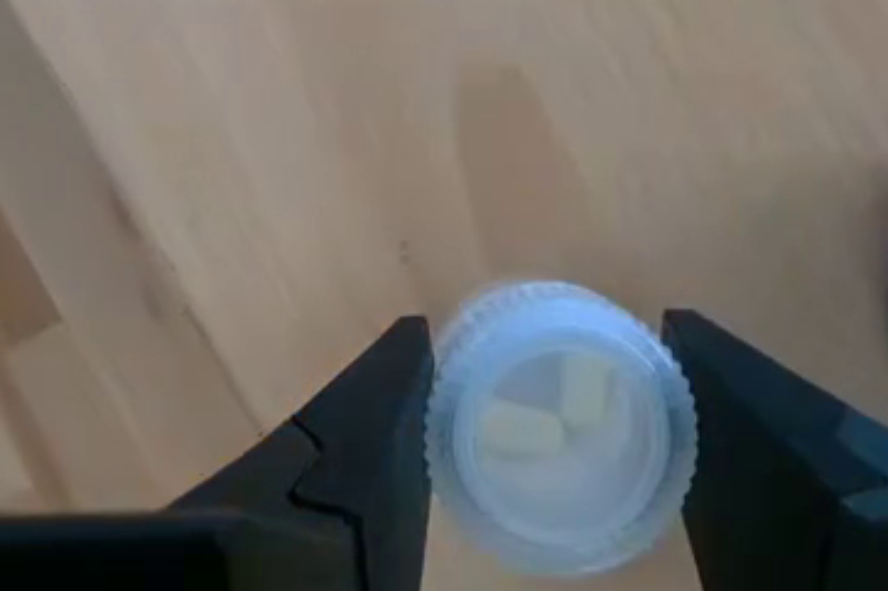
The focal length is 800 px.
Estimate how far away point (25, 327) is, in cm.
30.8
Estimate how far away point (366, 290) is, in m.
0.159
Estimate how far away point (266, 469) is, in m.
0.064
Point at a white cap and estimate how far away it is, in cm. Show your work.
Location: (560, 410)
Endpoints: (561, 283), (561, 575)
Apparent span = 575 − 283 = 292 px
Physical span ≈ 3.2 cm
Depth = focal length × physical span / apparent span = 800 × 3.2 / 292 = 8.8 cm
